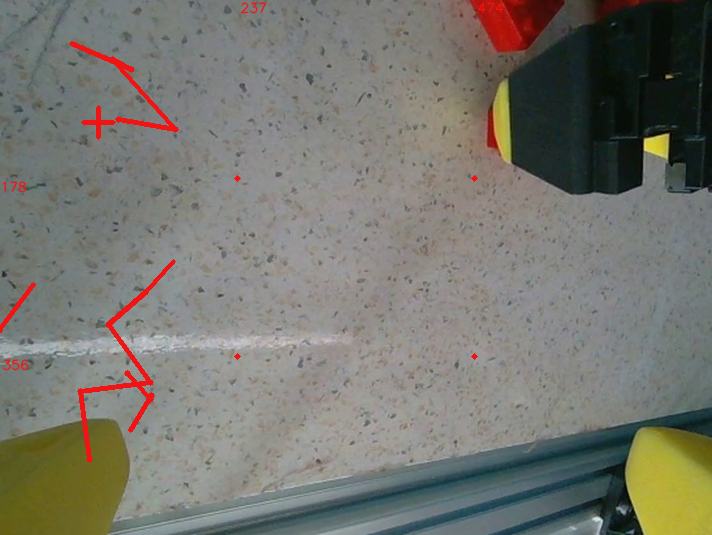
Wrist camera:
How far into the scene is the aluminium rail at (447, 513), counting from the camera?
roughly 32.8 centimeters
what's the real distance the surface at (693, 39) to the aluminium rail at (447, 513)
roughly 29.3 centimeters
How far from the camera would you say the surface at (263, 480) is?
roughly 24.5 centimeters
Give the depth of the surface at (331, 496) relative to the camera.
roughly 27.2 centimeters
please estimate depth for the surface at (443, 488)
roughly 32.1 centimeters
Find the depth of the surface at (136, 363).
roughly 19.9 centimeters
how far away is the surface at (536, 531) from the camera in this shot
roughly 38.9 centimeters
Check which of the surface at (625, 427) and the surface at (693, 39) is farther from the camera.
the surface at (625, 427)
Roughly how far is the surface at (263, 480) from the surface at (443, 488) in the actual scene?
roughly 13.2 centimeters
